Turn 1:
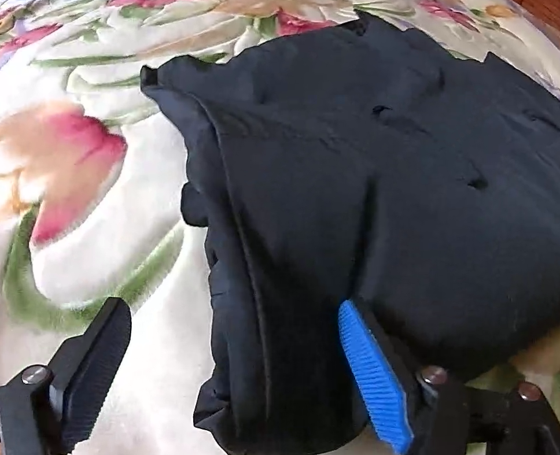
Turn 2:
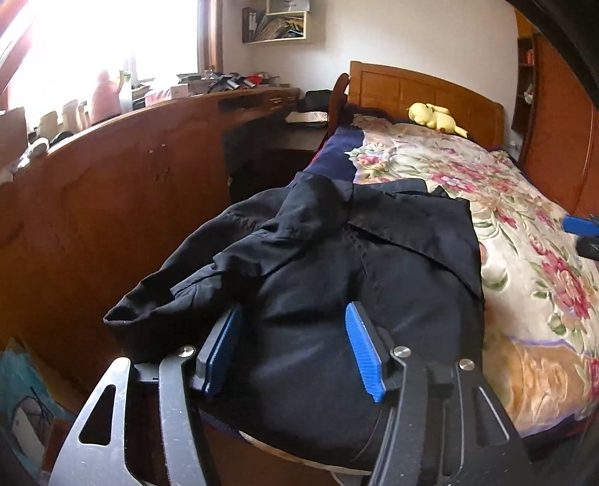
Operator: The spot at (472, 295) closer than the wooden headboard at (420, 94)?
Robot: yes
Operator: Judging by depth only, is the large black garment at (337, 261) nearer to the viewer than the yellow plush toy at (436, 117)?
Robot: yes
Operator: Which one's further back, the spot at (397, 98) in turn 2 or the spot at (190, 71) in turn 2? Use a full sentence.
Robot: For the spot at (397, 98) in turn 2 versus the spot at (190, 71) in turn 2, the deeper object is the spot at (397, 98) in turn 2.
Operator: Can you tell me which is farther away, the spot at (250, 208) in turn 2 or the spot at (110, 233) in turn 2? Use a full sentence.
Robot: Of the spot at (250, 208) in turn 2 and the spot at (110, 233) in turn 2, the more distant from the viewpoint is the spot at (110, 233) in turn 2.
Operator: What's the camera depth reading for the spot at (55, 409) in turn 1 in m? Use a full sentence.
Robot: From the lens, the spot at (55, 409) in turn 1 is about 0.058 meters away.
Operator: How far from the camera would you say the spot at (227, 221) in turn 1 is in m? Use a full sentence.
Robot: Seen from the camera, the spot at (227, 221) in turn 1 lies at a depth of 0.122 meters.
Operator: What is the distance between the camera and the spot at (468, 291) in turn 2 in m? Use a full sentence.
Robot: The scene depth at the spot at (468, 291) in turn 2 is 0.134 meters.
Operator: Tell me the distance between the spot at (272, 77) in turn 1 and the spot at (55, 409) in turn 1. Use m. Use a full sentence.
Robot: The spot at (272, 77) in turn 1 and the spot at (55, 409) in turn 1 are 0.219 meters apart.
